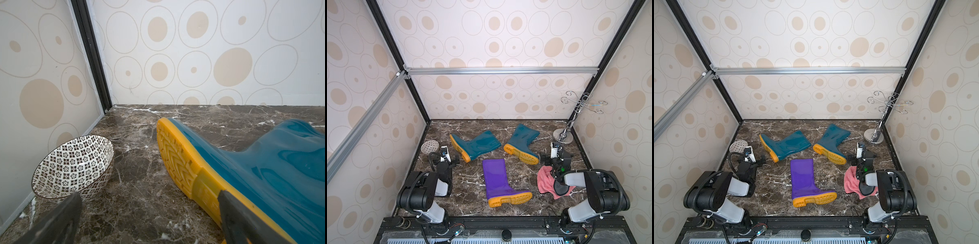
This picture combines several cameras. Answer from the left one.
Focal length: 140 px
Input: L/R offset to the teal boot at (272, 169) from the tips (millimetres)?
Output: right by 164
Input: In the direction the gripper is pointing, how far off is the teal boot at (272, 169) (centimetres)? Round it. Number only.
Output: 7
